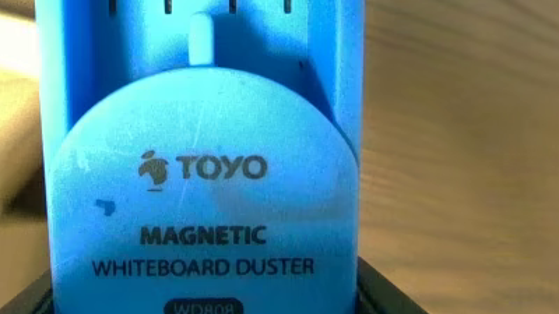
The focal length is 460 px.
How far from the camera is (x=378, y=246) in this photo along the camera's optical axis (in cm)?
34.0

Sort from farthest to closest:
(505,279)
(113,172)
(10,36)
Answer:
(505,279) > (10,36) > (113,172)

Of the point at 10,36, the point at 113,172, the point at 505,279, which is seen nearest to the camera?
the point at 113,172

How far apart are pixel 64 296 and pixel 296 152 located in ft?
0.144

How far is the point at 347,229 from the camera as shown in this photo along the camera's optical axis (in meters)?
0.077

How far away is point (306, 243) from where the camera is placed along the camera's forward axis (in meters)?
0.076

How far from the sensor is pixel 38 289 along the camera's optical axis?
0.071 m

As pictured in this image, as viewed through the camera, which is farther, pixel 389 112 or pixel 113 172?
pixel 389 112

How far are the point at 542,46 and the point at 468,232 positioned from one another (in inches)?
6.03

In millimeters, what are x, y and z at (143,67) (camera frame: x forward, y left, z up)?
(78, 25, 16)

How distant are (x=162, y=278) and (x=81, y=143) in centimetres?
2.6

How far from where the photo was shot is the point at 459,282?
1.119ft

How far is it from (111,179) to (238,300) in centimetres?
2.9

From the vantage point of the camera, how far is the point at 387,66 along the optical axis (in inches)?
14.03

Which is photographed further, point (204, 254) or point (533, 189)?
point (533, 189)

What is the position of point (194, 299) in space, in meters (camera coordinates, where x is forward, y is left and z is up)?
(0.074, 0.014, -0.023)

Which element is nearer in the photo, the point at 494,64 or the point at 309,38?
the point at 309,38

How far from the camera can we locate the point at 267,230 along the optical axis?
0.074m

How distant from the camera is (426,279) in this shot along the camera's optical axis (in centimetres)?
34.0

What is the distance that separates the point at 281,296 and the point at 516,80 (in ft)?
1.131

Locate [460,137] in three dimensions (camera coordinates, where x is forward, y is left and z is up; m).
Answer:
(0.354, -0.131, 0.015)

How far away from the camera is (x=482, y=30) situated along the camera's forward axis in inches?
14.41

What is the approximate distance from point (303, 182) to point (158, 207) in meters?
0.024
